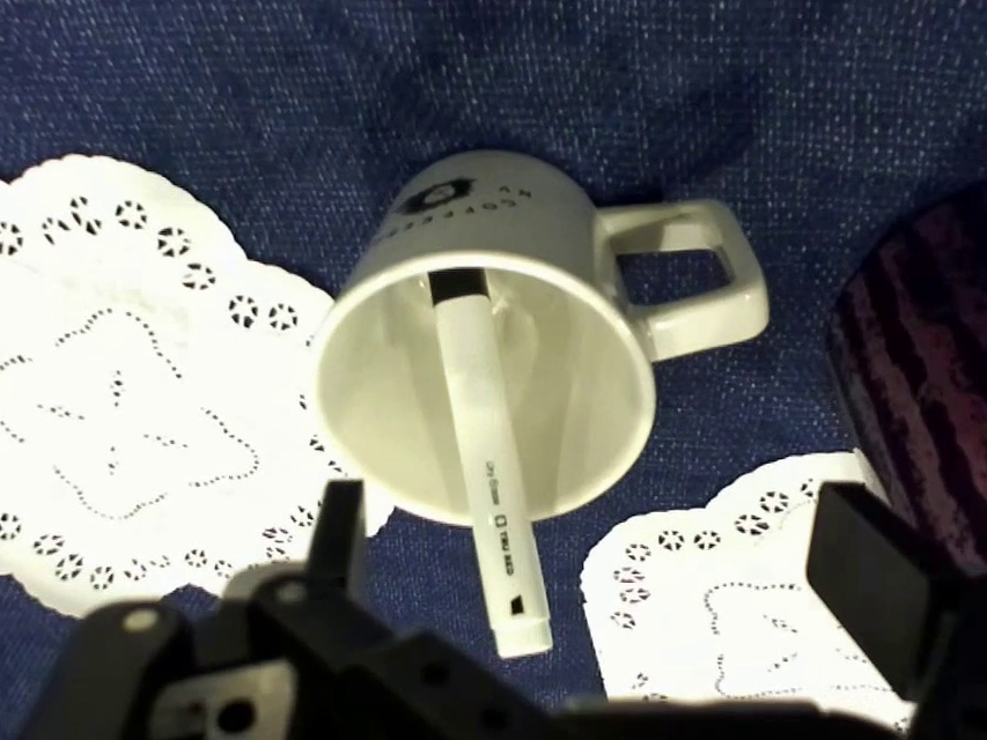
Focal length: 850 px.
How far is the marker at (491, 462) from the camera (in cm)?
24.9
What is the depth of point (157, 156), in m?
0.28
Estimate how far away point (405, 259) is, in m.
0.21
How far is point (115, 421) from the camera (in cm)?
36.1
